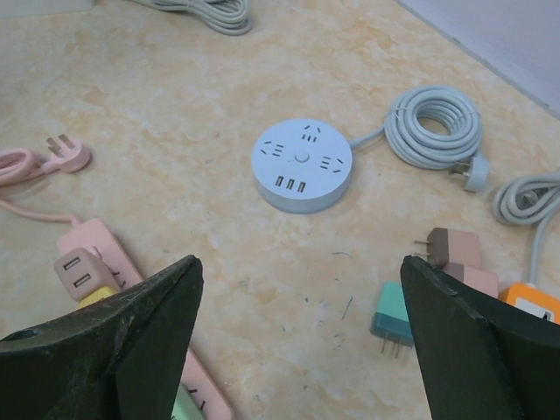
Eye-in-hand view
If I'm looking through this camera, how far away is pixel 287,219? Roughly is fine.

The distance from the camera to pixel 287,219 is 0.40 m.

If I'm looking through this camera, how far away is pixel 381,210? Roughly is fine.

The distance from the camera to pixel 381,210 is 0.40 m.

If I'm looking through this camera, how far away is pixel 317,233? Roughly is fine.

The distance from the camera to pixel 317,233 is 0.39 m.

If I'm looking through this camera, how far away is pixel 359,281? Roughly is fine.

The distance from the camera to pixel 359,281 is 0.36 m.

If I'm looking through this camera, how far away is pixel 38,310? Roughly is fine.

The distance from the camera to pixel 38,310 is 0.37 m.

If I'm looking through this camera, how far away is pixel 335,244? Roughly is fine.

The distance from the camera to pixel 335,244 is 0.38 m.

